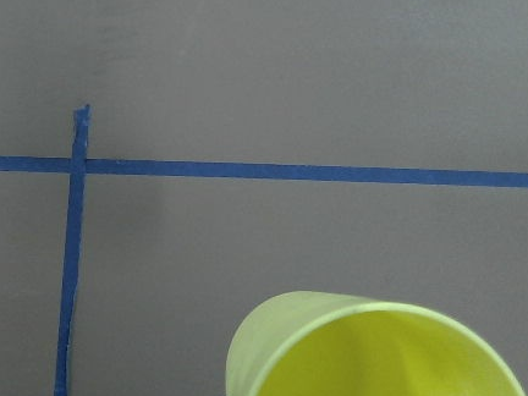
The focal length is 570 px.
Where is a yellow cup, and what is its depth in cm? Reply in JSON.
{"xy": [423, 379], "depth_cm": 20.6}
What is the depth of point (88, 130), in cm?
37.8
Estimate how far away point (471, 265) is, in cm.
36.5
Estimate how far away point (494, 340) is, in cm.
35.6
